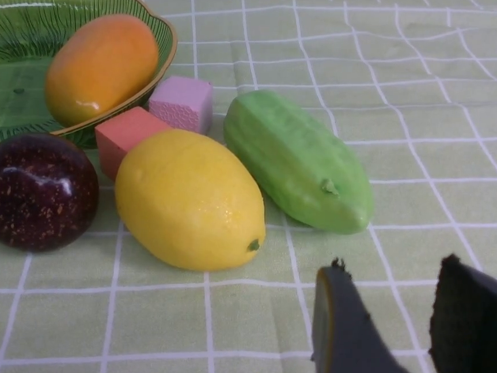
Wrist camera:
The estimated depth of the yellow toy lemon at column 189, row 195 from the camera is 0.26 metres.
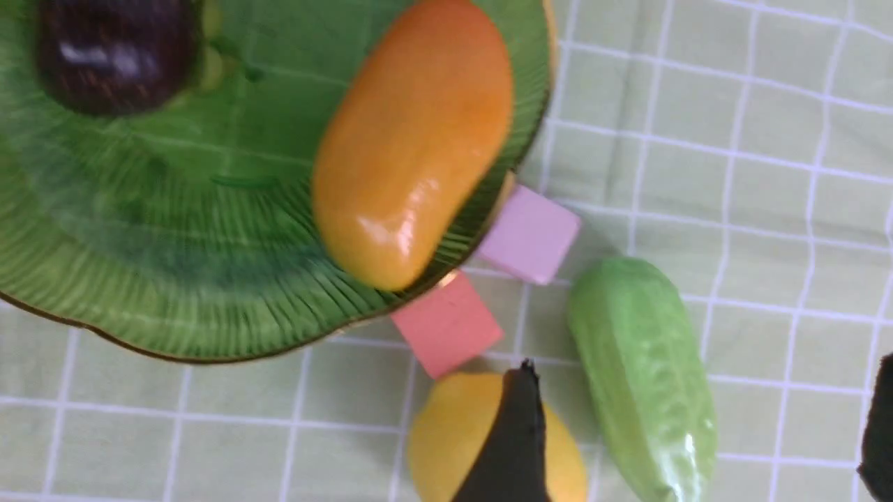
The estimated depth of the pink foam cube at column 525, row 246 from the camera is 0.27 metres.
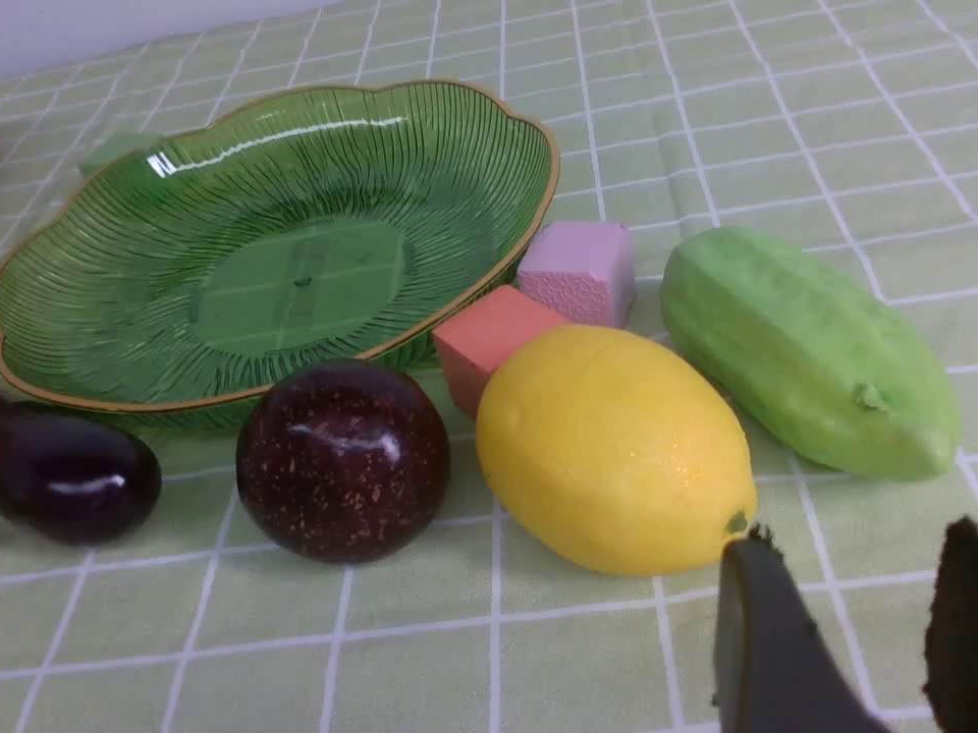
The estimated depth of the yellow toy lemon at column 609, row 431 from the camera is 0.26 metres.
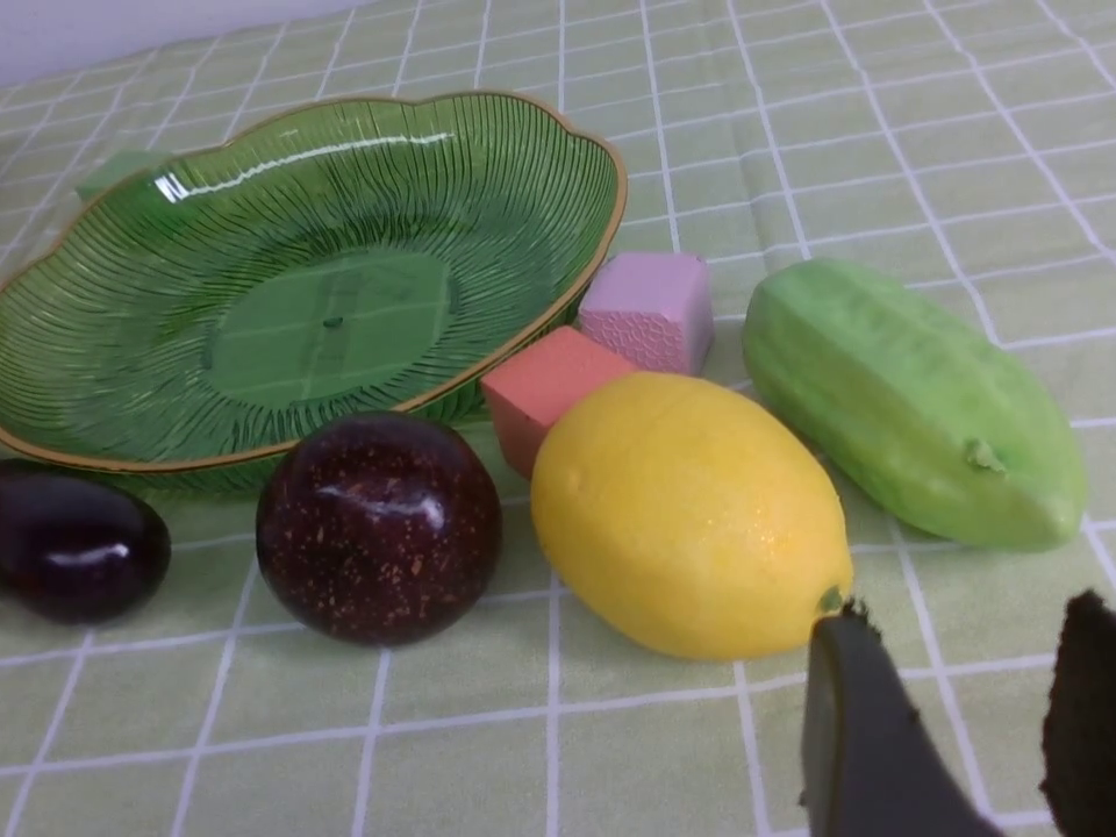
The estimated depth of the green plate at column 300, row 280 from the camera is 0.47 metres.
